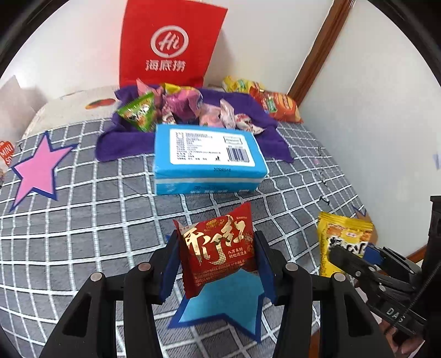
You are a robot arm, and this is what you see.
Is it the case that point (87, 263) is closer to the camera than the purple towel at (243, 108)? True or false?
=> True
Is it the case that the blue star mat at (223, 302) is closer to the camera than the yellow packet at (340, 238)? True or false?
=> False
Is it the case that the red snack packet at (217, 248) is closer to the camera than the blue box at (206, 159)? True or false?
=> True
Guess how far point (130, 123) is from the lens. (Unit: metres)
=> 0.250 metres
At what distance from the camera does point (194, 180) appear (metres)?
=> 0.215 metres
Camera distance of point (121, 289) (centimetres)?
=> 6.1 centimetres
